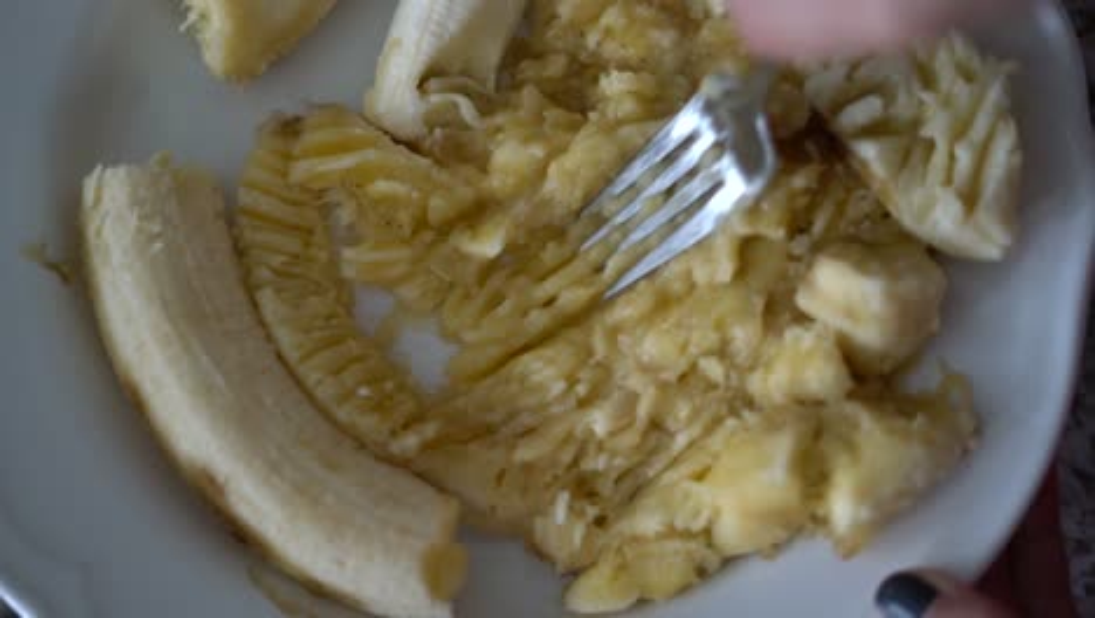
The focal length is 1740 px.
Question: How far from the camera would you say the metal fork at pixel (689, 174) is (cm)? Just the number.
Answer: 39.1

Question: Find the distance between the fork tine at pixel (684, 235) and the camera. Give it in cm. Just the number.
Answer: 39.4

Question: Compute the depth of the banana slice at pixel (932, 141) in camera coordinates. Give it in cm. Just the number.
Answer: 39.6

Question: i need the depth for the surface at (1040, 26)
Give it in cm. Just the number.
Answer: 40.4

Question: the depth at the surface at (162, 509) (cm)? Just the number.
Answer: 38.9

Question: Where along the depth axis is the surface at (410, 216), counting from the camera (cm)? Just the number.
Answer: 41.8

